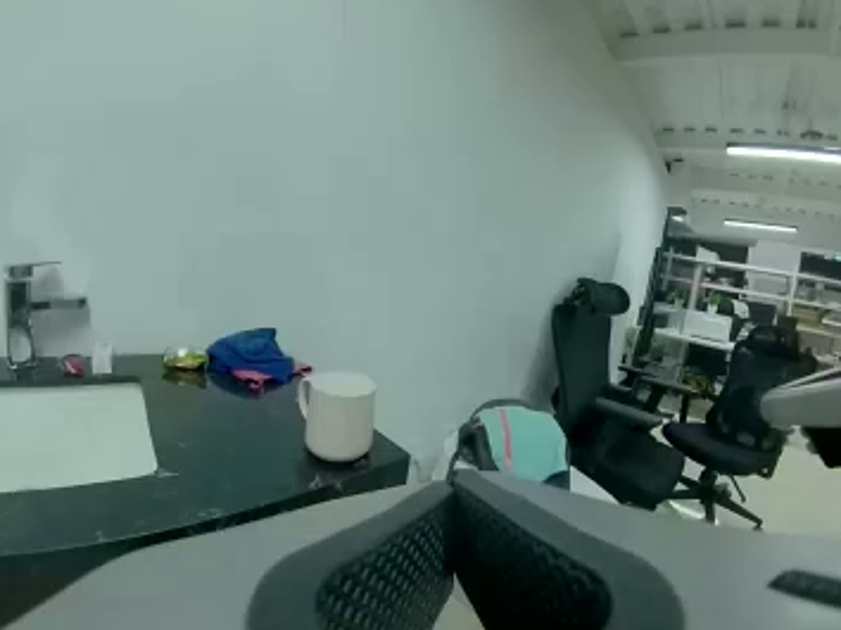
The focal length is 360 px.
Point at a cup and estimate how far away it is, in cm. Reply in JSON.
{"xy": [338, 417], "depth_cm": 37.9}
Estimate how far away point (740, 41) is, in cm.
152.6
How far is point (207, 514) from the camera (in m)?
0.253
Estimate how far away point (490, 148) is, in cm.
123.5
